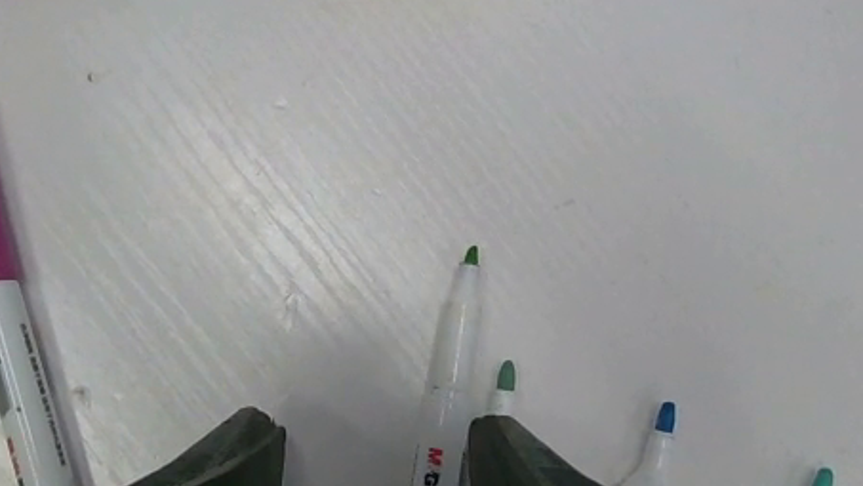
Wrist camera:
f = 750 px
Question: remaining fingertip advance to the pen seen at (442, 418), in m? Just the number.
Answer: 0.011

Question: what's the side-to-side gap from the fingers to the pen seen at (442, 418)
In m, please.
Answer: 0.015 to the right

